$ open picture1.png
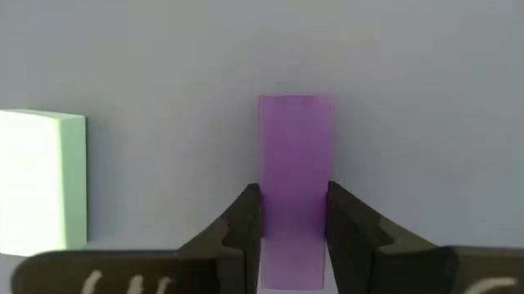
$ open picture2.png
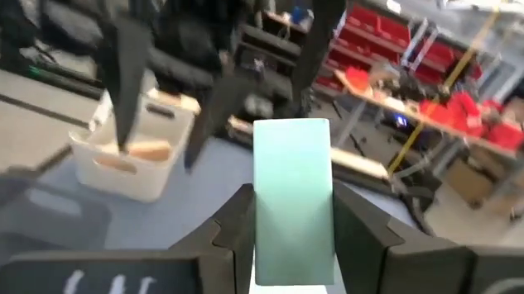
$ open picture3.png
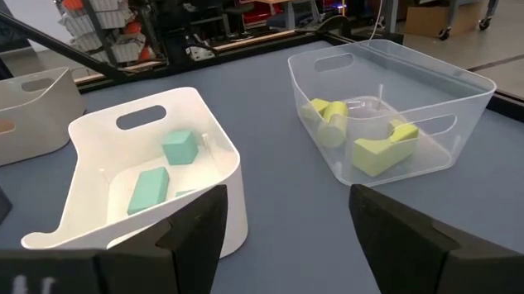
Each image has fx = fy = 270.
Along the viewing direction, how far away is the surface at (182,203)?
167 millimetres.

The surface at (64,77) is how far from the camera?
458 millimetres.

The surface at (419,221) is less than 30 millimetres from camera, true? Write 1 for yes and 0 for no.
0

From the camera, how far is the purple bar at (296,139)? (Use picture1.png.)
92 millimetres.

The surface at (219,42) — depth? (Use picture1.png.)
97 millimetres.

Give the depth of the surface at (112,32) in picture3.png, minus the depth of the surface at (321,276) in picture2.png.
2323 millimetres.

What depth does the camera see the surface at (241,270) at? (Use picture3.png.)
208 millimetres.

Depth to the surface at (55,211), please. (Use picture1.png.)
105 millimetres.

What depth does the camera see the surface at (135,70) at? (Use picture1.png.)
101 millimetres.

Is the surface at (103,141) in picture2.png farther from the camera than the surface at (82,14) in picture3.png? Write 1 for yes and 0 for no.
0

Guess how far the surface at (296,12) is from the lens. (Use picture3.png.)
2535 millimetres.

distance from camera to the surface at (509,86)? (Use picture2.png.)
3769 millimetres.

